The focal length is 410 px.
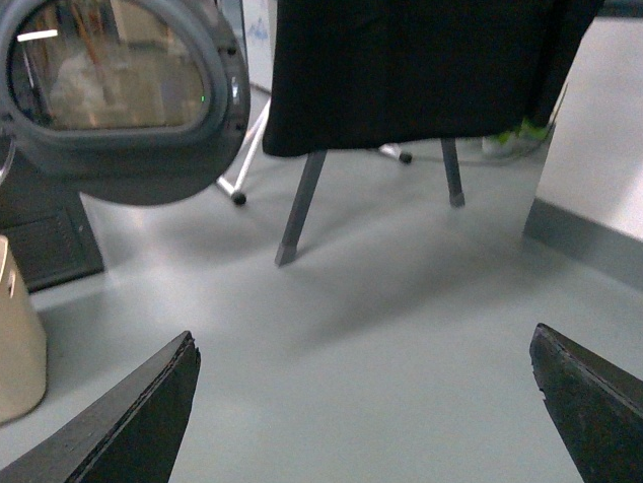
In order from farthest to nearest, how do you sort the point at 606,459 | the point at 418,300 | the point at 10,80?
1. the point at 418,300
2. the point at 10,80
3. the point at 606,459

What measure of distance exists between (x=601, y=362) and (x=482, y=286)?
92.7 centimetres

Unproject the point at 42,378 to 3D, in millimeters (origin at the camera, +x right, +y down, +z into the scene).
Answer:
(-528, 260, 752)

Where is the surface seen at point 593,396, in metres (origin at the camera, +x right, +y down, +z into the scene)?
(0.053, 0.030, 0.078)

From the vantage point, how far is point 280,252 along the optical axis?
40.58 inches

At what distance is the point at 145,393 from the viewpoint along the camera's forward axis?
76mm

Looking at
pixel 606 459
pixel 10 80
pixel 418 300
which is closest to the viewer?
pixel 606 459

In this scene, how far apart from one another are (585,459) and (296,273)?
3.040 feet

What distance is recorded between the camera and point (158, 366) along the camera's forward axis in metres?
0.084

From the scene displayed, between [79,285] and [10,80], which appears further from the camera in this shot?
[79,285]

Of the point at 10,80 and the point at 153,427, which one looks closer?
the point at 153,427

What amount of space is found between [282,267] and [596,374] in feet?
3.139

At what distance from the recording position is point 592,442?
79 millimetres

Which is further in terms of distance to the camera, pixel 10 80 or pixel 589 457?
pixel 10 80

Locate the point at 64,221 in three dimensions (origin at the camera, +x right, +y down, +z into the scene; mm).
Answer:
(-607, -47, 948)

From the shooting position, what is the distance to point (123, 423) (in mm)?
69

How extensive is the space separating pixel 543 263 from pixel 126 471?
1130 mm

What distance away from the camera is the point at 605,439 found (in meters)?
0.076

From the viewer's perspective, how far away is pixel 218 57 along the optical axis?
0.658 metres

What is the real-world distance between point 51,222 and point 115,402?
3.428 ft

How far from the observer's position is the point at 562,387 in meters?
0.086

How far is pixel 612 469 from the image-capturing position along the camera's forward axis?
75 mm

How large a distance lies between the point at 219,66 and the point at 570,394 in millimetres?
697
